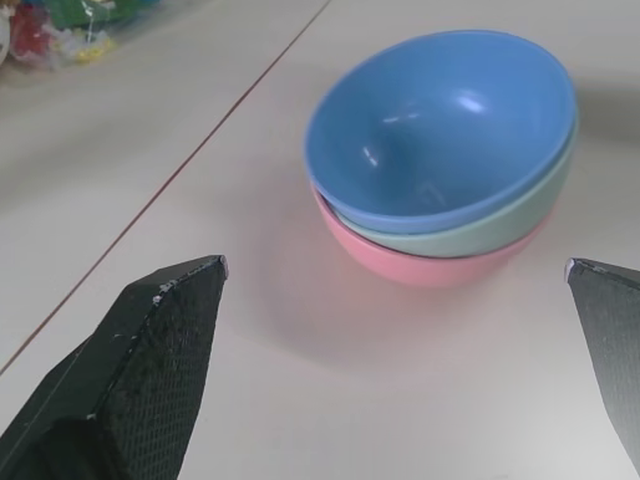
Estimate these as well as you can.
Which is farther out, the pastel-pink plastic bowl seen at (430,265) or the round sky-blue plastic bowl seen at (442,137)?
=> The round sky-blue plastic bowl
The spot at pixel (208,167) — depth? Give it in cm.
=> 33.9 cm
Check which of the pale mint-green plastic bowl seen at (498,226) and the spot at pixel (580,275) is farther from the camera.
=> The pale mint-green plastic bowl seen at (498,226)
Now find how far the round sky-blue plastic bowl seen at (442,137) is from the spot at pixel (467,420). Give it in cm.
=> 15.5 cm
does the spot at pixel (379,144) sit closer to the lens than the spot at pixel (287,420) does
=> No
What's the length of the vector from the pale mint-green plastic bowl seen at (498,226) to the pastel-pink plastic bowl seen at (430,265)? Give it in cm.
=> 3.4 cm
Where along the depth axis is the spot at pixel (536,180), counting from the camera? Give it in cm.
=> 19.5 cm
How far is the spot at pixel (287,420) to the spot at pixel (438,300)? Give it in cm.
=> 10.0 cm
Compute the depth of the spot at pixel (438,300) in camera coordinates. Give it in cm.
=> 26.3 cm
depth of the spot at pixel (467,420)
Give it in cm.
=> 22.5 cm
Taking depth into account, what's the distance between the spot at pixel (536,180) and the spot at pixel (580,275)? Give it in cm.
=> 11.8 cm
